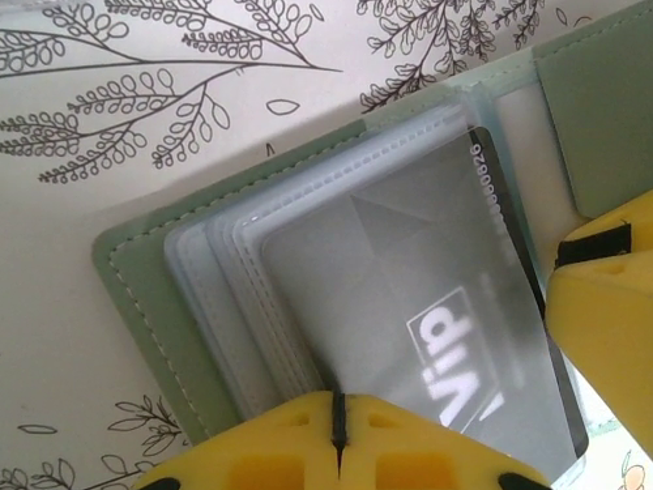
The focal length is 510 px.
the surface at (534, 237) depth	4.7 inches.
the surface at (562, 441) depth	4.7 inches.
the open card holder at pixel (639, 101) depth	4.8 inches.
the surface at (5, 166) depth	3.2 inches.
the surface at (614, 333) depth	3.4 inches.
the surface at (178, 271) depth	3.5 inches.
